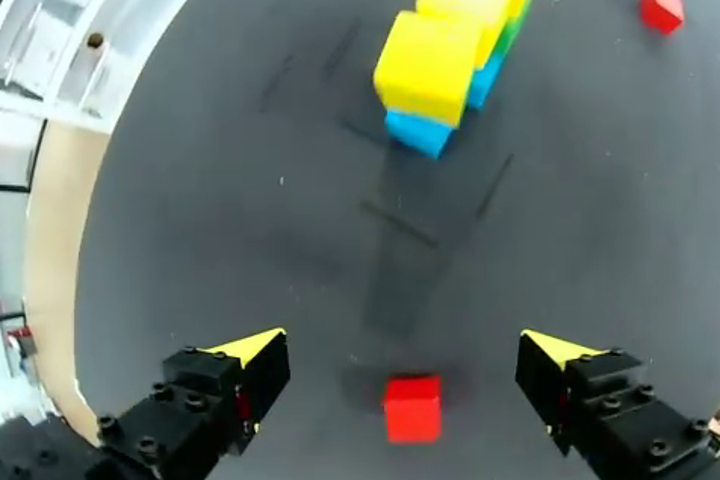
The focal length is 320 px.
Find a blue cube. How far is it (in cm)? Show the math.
Location: (425, 135)
Opposite edges: (386, 114), (445, 144)
Size in pixels = sqrt((445 - 386)**2 + (144 - 114)**2) = 66 px
Actual size ~ 3.5 cm
Distance = focal length * actual size / size in pixels = 320 * 3.5 / 66 = 17.0 cm
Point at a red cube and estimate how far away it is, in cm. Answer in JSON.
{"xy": [412, 400], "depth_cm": 15.4}
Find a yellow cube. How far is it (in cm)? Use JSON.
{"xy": [425, 64], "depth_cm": 9.4}
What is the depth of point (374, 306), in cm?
18.5
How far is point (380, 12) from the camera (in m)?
0.19
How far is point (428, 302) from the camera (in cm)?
18.1
